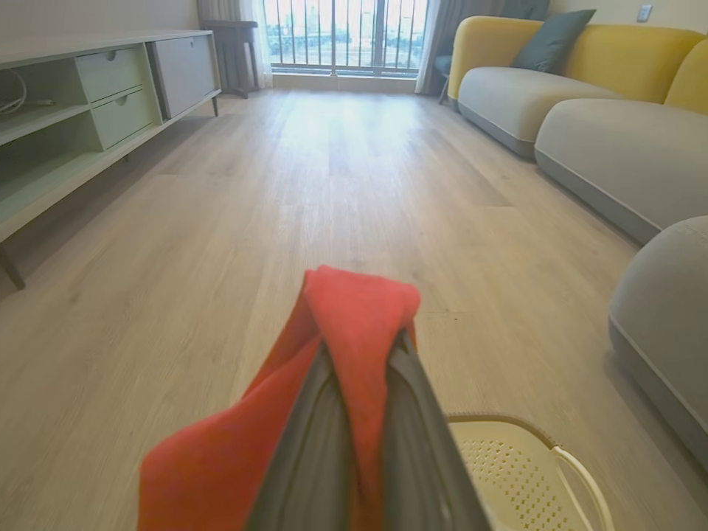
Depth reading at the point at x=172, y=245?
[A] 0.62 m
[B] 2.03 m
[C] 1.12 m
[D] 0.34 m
[C] 1.12 m
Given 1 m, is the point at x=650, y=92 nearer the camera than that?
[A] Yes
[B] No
[B] No
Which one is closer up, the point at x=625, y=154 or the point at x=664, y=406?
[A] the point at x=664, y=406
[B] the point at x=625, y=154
[A] the point at x=664, y=406
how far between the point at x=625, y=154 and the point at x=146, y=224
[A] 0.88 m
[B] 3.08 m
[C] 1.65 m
[C] 1.65 m
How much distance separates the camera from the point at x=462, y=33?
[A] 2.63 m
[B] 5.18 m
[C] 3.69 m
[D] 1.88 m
[A] 2.63 m
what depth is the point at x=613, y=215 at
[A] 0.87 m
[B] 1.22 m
[B] 1.22 m
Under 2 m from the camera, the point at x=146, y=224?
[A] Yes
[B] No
[A] Yes
